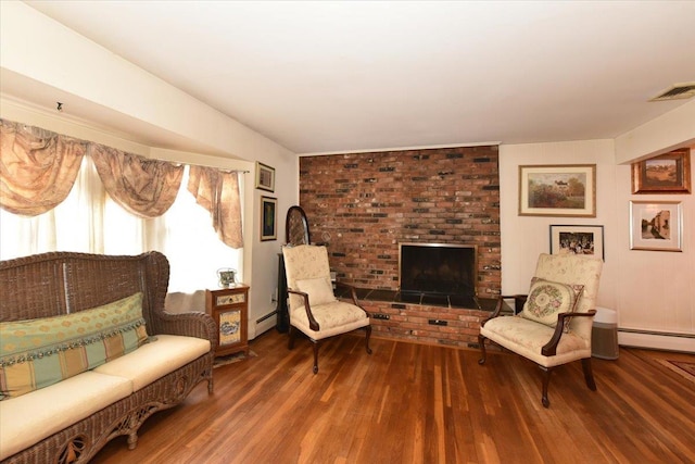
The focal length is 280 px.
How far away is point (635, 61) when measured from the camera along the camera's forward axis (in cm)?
185

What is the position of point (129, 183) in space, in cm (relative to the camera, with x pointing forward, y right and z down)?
(243, -192, -43)

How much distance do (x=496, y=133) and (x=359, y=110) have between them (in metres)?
1.78

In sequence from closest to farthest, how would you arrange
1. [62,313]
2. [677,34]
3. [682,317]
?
1. [677,34]
2. [62,313]
3. [682,317]

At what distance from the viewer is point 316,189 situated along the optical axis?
14.4ft

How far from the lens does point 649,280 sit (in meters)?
3.30

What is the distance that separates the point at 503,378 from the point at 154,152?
13.6ft

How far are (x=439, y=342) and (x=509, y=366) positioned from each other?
0.76m

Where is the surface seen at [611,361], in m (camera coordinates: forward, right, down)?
(2.98, 2.85, 1.39)

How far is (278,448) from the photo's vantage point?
5.69 ft

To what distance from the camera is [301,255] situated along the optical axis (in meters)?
3.38

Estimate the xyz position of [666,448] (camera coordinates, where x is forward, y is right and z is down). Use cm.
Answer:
(177, 204, 138)

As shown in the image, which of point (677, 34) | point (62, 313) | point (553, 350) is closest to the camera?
point (677, 34)

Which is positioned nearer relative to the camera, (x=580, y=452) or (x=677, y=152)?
(x=580, y=452)

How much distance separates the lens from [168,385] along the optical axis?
193 cm

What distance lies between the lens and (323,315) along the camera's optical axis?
2.86m

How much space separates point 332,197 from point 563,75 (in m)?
2.98

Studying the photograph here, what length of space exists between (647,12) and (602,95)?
1.08 m

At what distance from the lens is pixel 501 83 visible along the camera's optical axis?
7.06 ft

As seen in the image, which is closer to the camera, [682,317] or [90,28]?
[90,28]

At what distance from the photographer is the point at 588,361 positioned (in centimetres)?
242

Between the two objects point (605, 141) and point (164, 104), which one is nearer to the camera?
point (164, 104)

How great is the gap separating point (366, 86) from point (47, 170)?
2.38m
